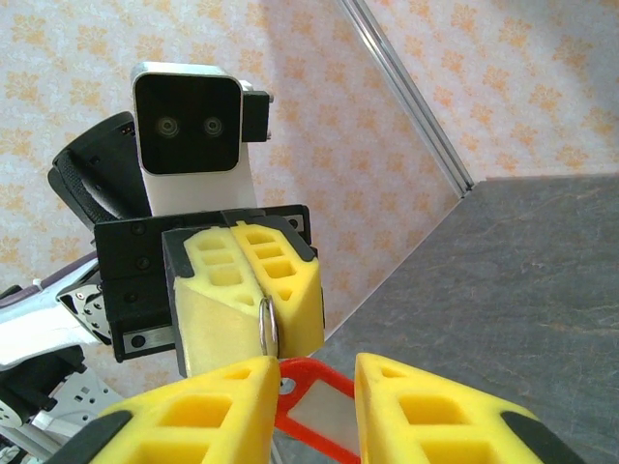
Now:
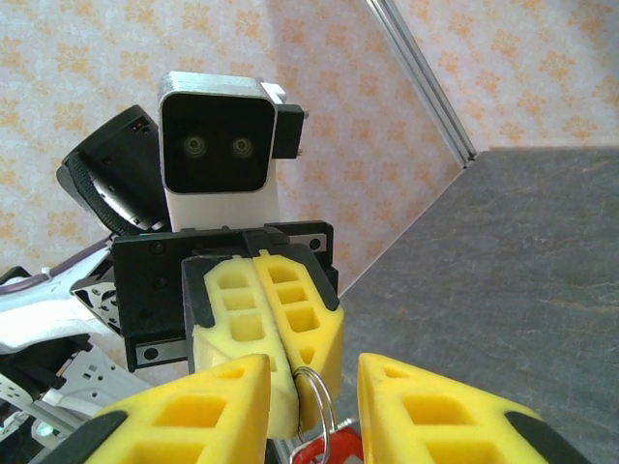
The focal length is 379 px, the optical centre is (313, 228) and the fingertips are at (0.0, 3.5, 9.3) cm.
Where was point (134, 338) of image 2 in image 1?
[121, 324]
